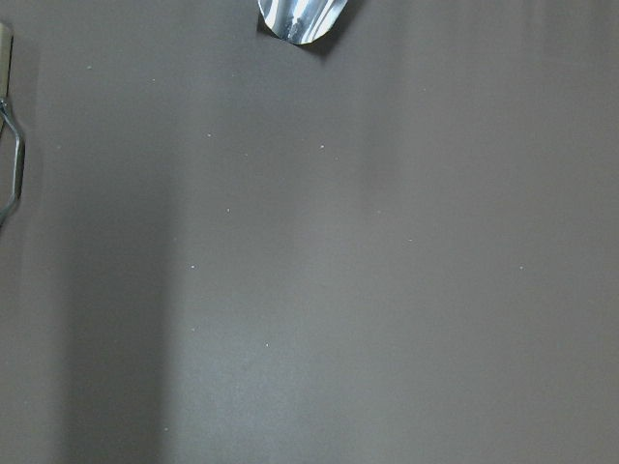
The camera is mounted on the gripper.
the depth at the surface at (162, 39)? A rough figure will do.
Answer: About 401mm.
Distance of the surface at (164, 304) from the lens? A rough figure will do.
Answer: About 399mm.
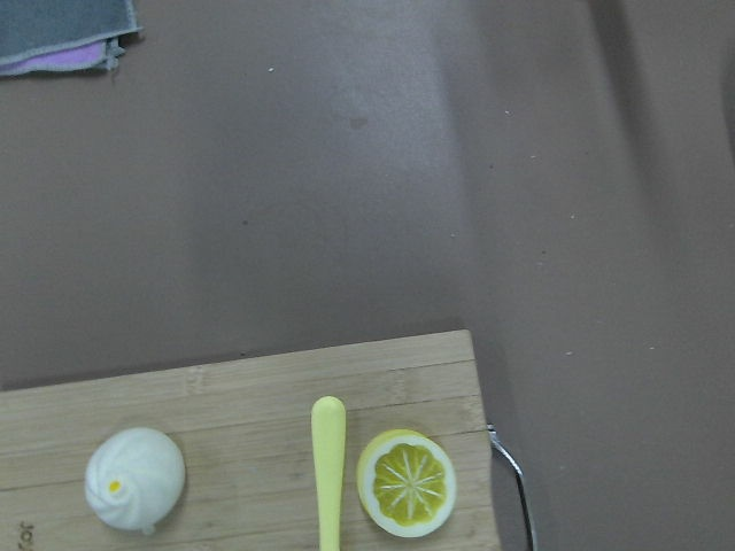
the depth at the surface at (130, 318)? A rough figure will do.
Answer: About 382mm.
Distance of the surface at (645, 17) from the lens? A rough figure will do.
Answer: About 401mm.
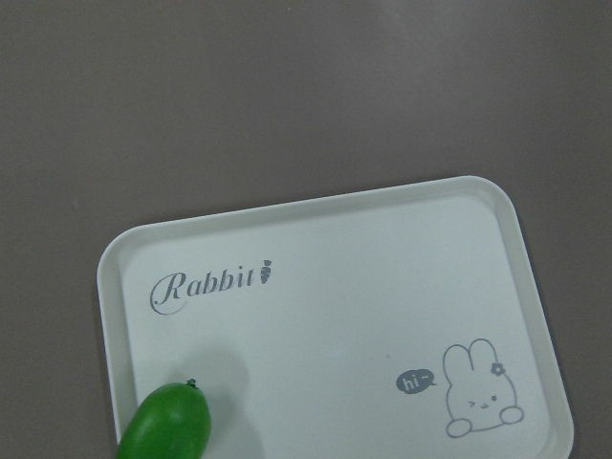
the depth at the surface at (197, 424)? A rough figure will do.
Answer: About 263mm.
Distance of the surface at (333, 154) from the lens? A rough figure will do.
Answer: About 345mm.
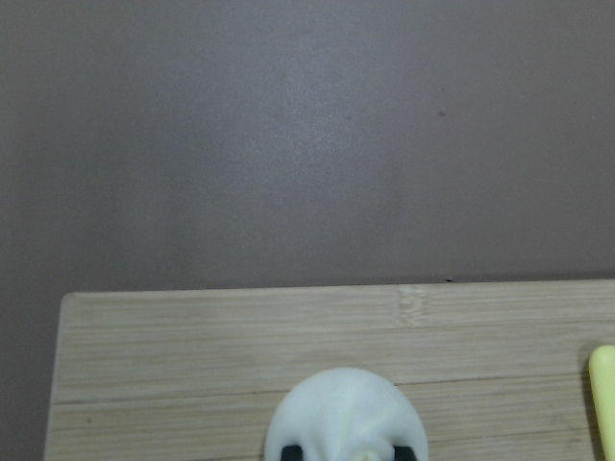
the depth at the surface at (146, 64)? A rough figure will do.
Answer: About 231mm.
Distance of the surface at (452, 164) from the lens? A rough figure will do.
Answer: About 244mm.
